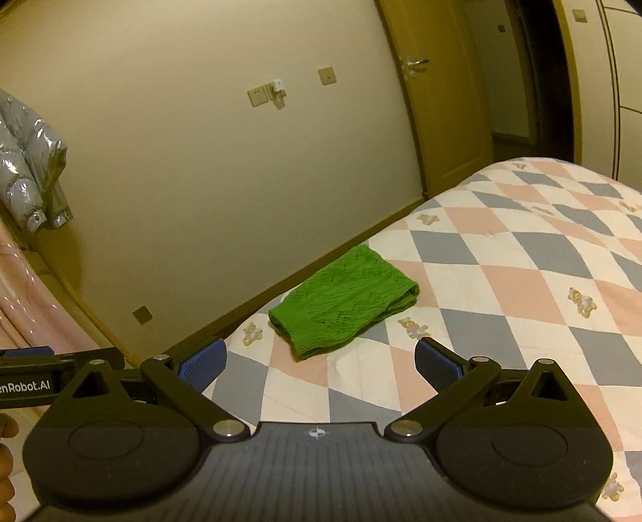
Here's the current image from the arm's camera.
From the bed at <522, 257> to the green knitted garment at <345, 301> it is 41.3 cm.
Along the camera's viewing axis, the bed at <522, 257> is 55.9 cm out.
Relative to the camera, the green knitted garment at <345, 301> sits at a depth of 60.5 cm.
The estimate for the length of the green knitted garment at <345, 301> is 27.6 cm.
